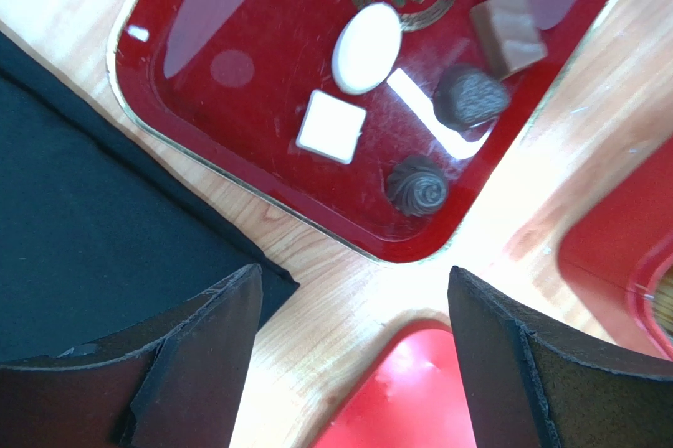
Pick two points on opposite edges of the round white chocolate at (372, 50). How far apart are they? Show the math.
Physical span ≈ 2.6 cm
Endpoints: (339, 37), (395, 60)
Span in pixels = √((395 - 339)² + (60 - 37)²) = 61 px
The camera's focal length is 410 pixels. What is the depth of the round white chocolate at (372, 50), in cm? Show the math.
Distance = focal length · physical span / span in pixels = 410 · 2.6 / 61 = 17.5 cm
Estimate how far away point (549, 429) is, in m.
0.071
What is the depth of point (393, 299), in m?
0.217
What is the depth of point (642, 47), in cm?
20.3
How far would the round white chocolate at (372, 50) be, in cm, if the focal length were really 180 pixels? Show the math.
Distance = focal length · physical span / span in pixels = 180 · 2.6 / 61 = 7.7 cm
